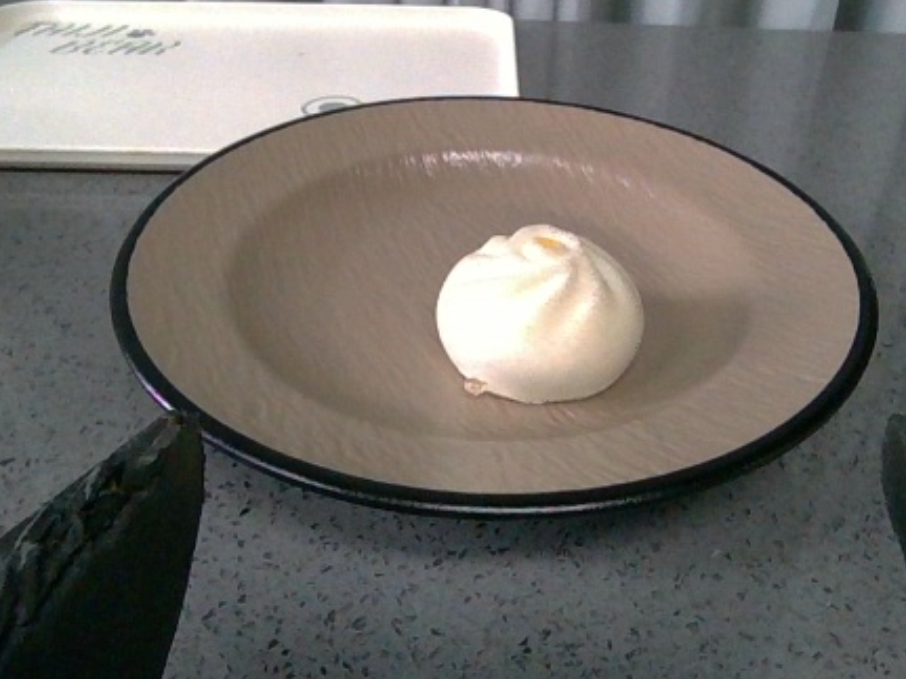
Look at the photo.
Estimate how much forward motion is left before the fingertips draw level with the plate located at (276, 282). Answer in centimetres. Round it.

Approx. 16 cm.

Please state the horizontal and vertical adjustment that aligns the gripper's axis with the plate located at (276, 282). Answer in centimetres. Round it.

7 cm left, 8 cm down.

